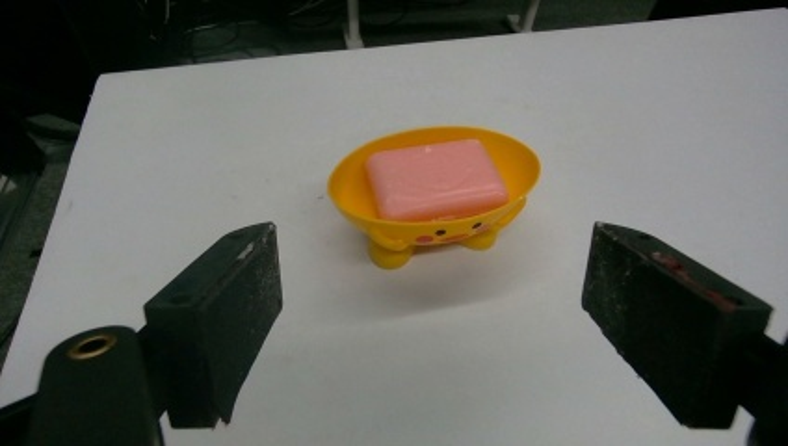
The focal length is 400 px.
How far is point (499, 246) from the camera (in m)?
0.272
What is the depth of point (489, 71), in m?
0.399
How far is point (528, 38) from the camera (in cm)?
44.3
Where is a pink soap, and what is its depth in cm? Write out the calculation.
Position in the image: (437, 177)
Edges: (374, 191), (497, 172)
Size in pixels = sqrt((497 - 374)^2 + (191 - 172)^2) = 124 px
Real size: about 7.3 cm
Depth = focal length * real size / size in pixels = 400 * 7.3 / 124 = 23.5 cm
